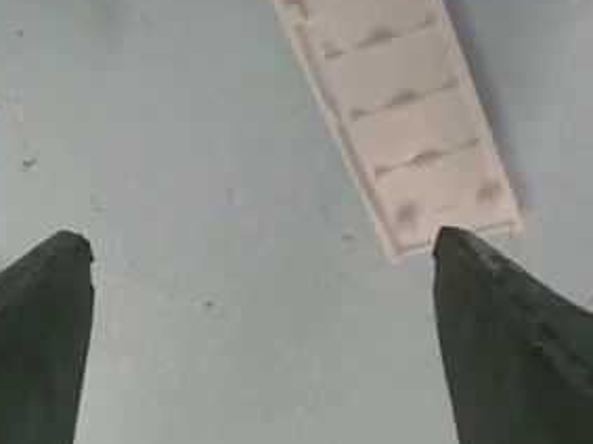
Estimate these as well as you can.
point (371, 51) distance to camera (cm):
17
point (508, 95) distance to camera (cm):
17
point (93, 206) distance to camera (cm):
20
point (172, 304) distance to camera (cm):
21
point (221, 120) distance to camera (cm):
18
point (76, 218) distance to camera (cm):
20
